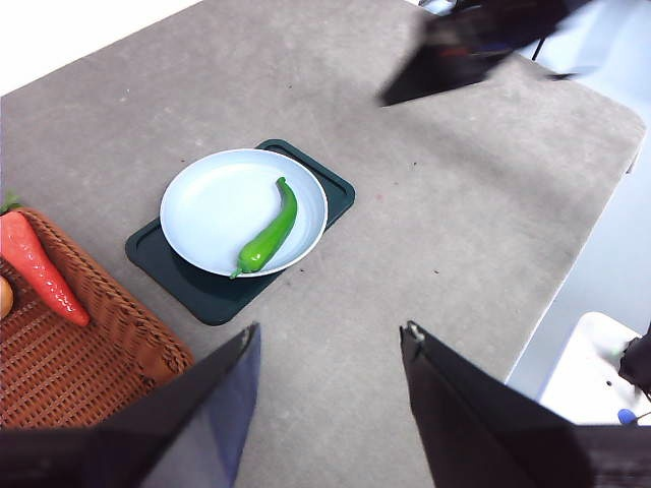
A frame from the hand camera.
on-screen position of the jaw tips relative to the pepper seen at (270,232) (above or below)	below
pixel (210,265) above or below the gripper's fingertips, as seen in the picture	above
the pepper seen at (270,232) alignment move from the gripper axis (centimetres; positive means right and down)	(-7.6, 10.9)
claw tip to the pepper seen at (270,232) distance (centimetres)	43.1
